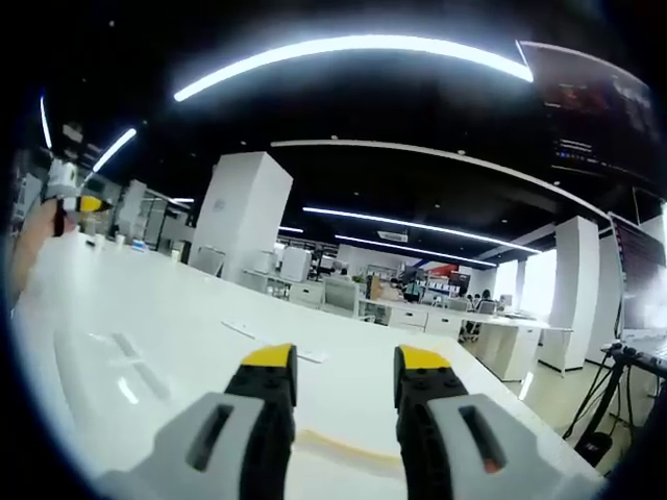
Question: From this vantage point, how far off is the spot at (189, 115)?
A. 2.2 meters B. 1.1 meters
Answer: A.

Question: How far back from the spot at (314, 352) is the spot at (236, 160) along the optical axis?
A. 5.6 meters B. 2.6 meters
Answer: B.

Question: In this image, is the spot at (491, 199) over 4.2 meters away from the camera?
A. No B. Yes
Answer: A.

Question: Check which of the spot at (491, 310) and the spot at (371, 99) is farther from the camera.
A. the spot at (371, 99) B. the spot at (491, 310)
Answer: B.

